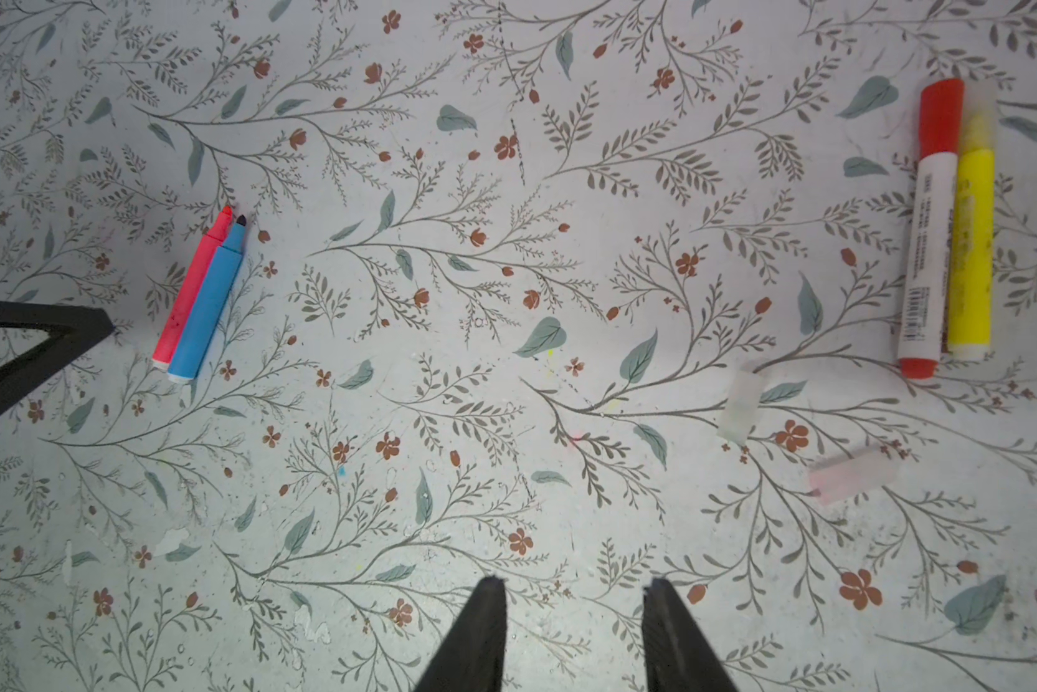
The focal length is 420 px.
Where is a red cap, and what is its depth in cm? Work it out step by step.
Location: (942, 97)
Edges: (938, 152), (943, 80)
Apparent span = √((943 - 938)² + (152 - 80)²) = 72 px
True span ≈ 3.6 cm
Depth = focal length × true span / apparent span = 420 × 3.6 / 72 = 21.0 cm
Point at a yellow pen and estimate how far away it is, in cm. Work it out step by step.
Location: (971, 266)
Edges: (968, 360), (975, 82)
Apparent span = √((975 - 968)² + (360 - 82)²) = 278 px
True span ≈ 14.4 cm
Depth = focal length × true span / apparent span = 420 × 14.4 / 278 = 21.8 cm
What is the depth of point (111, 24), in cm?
37.8
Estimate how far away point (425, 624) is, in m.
0.254
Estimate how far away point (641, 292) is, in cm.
24.9
